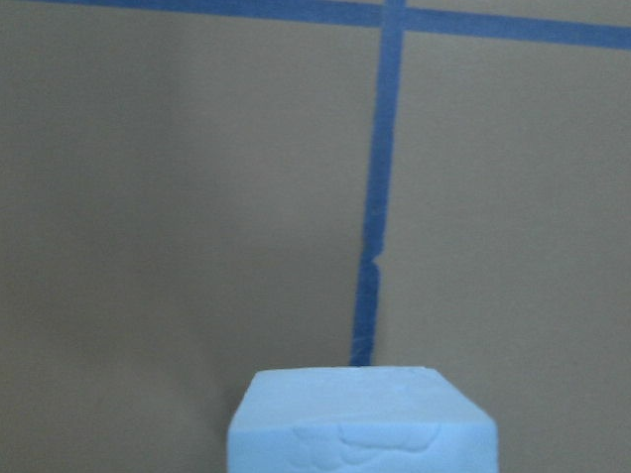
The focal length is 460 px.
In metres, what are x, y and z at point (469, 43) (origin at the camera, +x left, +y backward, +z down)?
(-0.066, -0.197, -0.082)

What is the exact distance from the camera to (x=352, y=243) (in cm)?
19.5

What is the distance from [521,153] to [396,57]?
6.8 cm

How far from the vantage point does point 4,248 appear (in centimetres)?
18.8

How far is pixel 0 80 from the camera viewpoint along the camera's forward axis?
0.19m

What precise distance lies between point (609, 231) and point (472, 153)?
0.07 m

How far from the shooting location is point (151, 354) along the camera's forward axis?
191 millimetres

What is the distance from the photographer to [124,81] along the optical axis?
0.621 feet

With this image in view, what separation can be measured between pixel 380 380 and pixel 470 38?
14.7 cm

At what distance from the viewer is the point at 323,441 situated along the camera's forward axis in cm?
10.9

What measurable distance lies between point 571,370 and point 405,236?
0.311 ft

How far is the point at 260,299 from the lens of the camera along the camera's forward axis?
0.19 m

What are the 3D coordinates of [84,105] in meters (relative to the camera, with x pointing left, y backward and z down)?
(0.094, -0.189, -0.054)

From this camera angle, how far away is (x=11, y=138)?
0.615 ft

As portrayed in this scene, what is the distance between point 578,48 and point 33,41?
229mm

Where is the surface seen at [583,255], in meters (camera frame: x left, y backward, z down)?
(-0.117, -0.201, 0.008)

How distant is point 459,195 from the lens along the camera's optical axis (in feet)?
0.65

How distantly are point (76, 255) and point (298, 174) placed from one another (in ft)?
0.32
